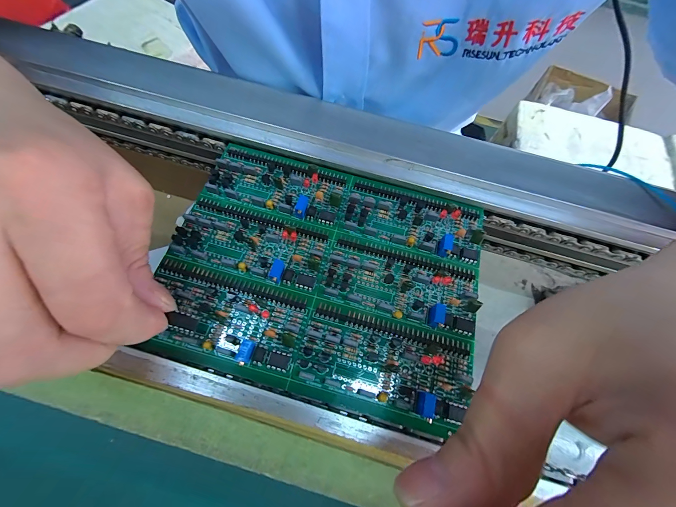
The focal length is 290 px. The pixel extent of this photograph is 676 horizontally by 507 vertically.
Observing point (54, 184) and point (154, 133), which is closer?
point (54, 184)

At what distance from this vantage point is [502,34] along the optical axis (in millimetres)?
149

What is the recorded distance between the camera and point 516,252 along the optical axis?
203 millimetres

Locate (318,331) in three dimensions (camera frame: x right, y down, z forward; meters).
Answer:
(-0.010, 0.038, 0.140)

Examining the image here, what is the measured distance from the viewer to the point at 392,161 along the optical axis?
17.6 centimetres

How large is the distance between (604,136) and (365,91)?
61.8 cm

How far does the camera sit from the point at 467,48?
0.162m

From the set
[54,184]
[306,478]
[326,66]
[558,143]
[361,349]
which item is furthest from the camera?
[558,143]

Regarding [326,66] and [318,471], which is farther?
[326,66]

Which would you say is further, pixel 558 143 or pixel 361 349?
pixel 558 143

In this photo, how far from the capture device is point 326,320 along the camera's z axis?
0.142m

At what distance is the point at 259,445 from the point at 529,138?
652mm

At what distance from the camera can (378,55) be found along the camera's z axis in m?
0.171

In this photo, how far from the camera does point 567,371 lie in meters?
0.067

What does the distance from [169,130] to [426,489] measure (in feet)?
0.749

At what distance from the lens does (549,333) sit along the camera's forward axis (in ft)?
0.242

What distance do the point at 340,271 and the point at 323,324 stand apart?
0.030 metres

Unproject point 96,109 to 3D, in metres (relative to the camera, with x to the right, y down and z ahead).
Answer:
(-0.163, -0.097, 0.192)

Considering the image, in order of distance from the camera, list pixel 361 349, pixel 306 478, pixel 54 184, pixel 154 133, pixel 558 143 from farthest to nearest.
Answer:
pixel 558 143 > pixel 154 133 > pixel 361 349 > pixel 306 478 > pixel 54 184

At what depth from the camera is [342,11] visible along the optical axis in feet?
0.499

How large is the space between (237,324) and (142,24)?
0.823 metres

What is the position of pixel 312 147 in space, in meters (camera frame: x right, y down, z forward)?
(-0.016, -0.067, 0.180)

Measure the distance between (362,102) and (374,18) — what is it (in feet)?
0.156
